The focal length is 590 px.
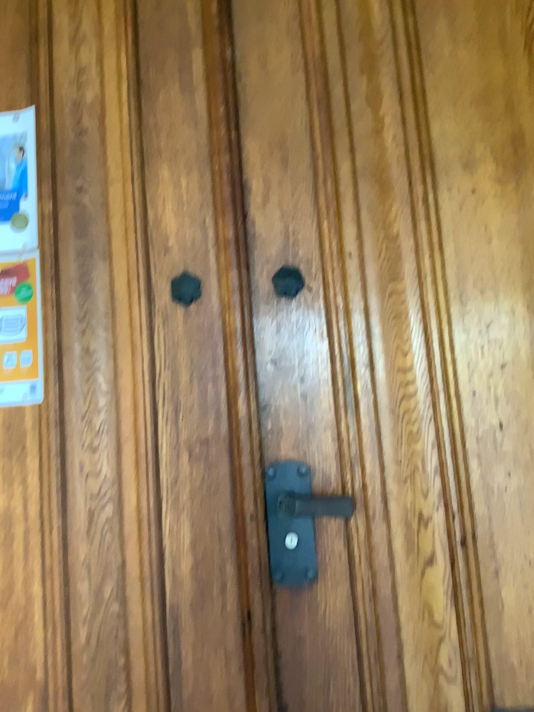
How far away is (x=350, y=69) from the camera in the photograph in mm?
1190

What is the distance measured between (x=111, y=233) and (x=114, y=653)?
805 millimetres

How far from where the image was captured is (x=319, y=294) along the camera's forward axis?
114 cm

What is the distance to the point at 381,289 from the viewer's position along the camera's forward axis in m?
1.14

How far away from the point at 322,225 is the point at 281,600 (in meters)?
0.71

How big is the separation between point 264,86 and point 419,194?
1.28 feet

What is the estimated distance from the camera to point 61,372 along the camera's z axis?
1.15 metres

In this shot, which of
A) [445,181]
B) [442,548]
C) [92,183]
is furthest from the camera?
[92,183]

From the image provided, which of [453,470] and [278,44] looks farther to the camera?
[278,44]

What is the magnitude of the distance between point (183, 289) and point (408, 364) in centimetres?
46

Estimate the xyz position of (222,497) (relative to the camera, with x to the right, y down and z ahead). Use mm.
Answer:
(-82, 282, 1113)

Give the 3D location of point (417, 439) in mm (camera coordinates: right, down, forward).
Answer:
(278, 167, 1084)

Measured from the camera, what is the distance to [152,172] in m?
1.21

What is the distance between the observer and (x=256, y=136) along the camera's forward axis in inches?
47.1

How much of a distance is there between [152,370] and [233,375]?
16 centimetres

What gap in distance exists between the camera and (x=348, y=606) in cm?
107

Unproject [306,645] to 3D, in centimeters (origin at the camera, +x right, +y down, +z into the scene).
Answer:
(7, 54, 107)

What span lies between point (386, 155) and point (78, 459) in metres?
0.84

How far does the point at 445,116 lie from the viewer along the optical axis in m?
1.16

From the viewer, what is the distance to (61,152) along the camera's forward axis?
1210 mm

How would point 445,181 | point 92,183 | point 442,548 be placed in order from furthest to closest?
point 92,183 > point 445,181 > point 442,548

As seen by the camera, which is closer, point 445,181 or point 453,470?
point 453,470

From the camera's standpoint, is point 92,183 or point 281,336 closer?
point 281,336
